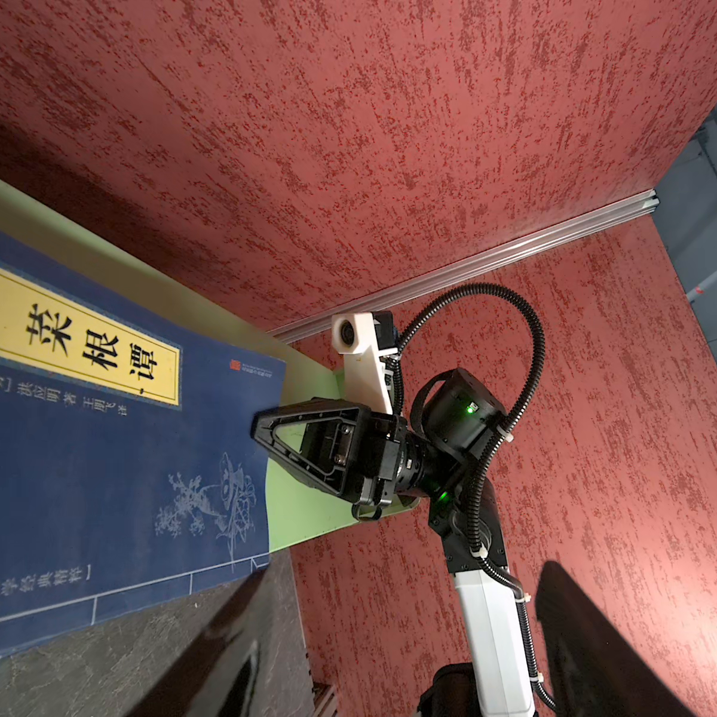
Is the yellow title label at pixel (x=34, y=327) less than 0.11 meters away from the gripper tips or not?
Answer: no
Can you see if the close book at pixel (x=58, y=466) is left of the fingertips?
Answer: yes
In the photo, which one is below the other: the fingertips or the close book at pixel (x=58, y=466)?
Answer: the fingertips
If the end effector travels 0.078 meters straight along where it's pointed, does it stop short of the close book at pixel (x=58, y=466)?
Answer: no
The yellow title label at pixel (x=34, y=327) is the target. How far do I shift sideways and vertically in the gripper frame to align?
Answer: left 0.147 meters, then up 0.026 meters
